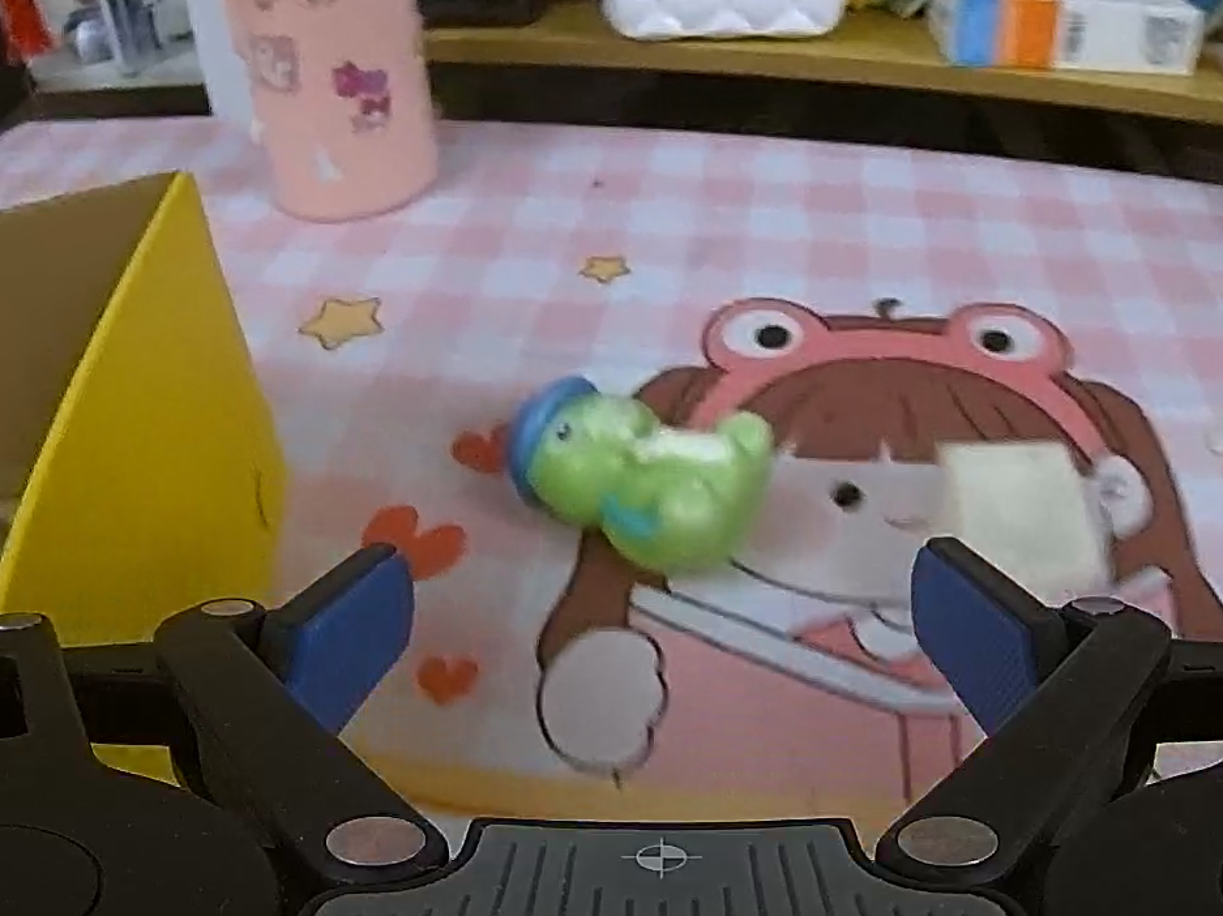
- How far do you reckon the cardboard box at <47, 366> is from the green toy at <671, 495>?
1: 19.5 centimetres 2: 10.1 centimetres
- 1: 19.5 centimetres
- I'm curious how wide the green toy at <671, 495> is.
1: 2.4 centimetres 2: 4.1 centimetres
- 2: 4.1 centimetres
- What's the overall length of the green toy at <671, 495>?
1: 7.3 centimetres 2: 5.0 centimetres
- 1: 7.3 centimetres
